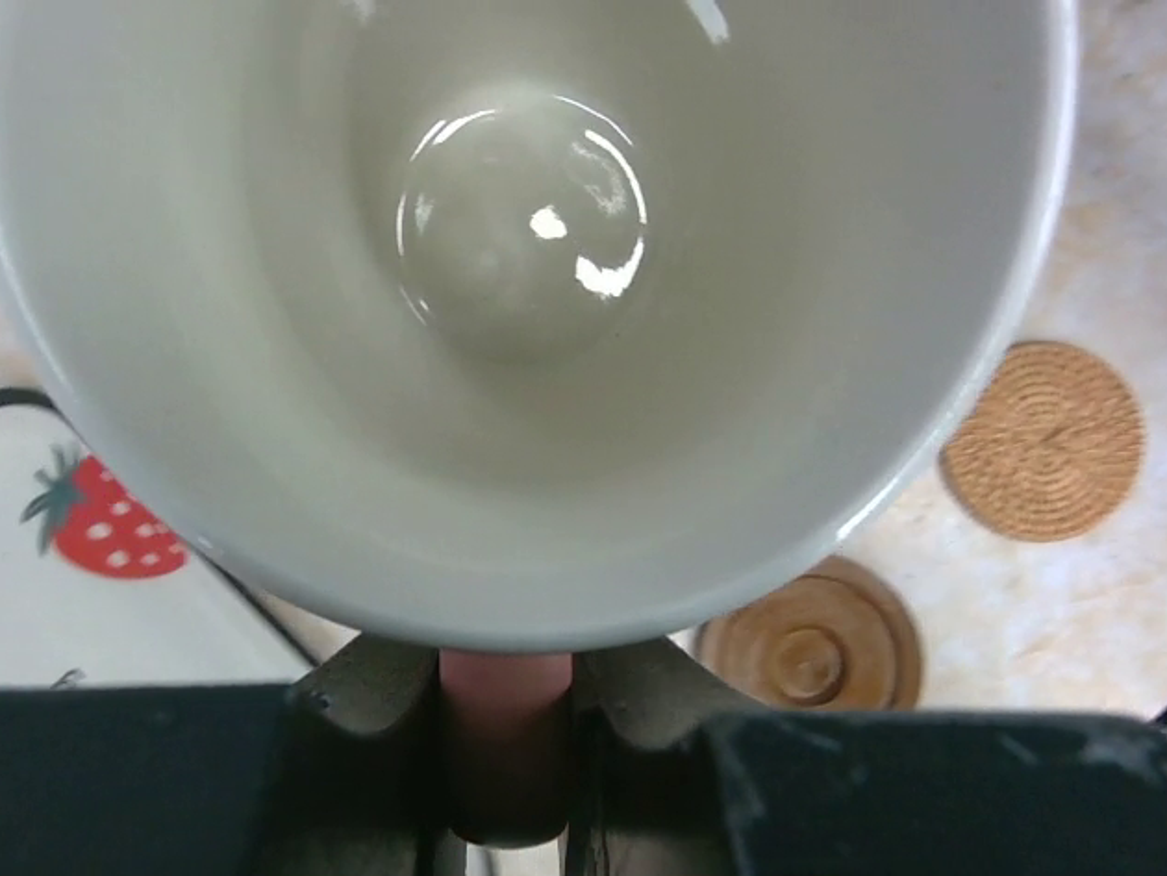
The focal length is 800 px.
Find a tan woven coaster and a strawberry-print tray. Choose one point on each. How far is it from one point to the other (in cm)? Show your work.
Tan woven coaster: pixel (1043, 449), depth ≈ 39.1 cm
Strawberry-print tray: pixel (2, 575), depth ≈ 39.2 cm
Offset across the image ≈ 51.8 cm
Depth offset = 39.2 − 39.1 = 0.1 cm
Distance = √(offset across the image² + depth offset²) = √(51.8² + 0.1²) = 51.8 cm
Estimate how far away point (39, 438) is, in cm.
39.3
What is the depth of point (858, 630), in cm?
38.5
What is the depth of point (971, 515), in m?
0.394
